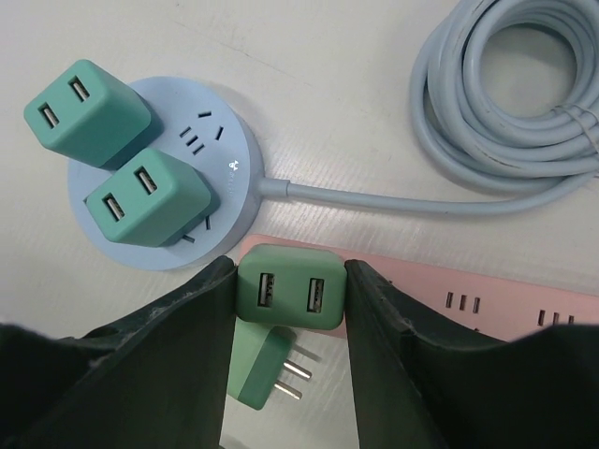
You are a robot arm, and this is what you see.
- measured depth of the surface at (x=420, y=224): 206 millimeters.
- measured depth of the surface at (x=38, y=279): 236 millimeters.
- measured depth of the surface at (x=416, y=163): 209 millimeters.
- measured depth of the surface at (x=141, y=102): 184 millimeters.
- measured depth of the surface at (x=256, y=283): 129 millimeters.
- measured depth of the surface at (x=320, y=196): 197 millimeters.
